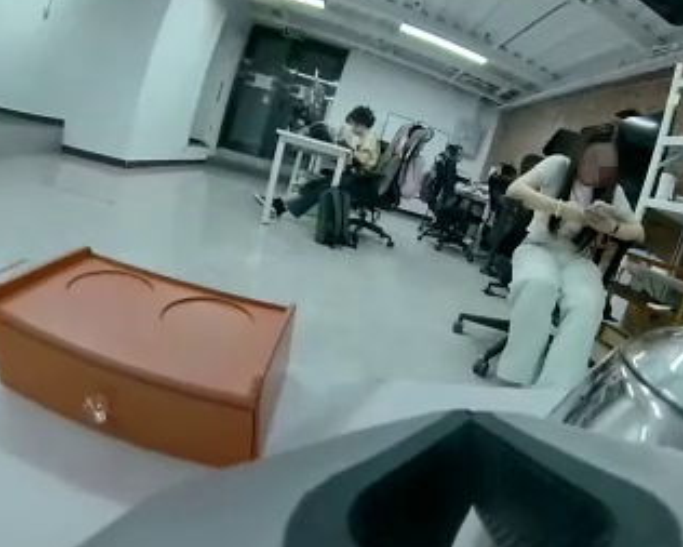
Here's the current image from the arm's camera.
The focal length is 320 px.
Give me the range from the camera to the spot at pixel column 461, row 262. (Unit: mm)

3041 mm.

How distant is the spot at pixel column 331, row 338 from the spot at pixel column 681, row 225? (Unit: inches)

92.7 in.

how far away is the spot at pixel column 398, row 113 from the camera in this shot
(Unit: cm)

447.0 cm.

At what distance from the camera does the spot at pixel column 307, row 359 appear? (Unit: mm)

1170 mm.

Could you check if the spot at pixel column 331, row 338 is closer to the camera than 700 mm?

No.

